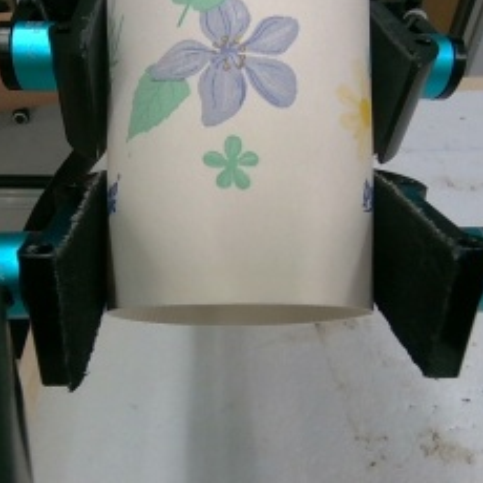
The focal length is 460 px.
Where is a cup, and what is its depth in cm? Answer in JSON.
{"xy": [240, 137], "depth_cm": 7.6}
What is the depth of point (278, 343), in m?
0.233
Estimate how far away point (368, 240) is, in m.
0.087
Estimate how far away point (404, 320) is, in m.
0.083
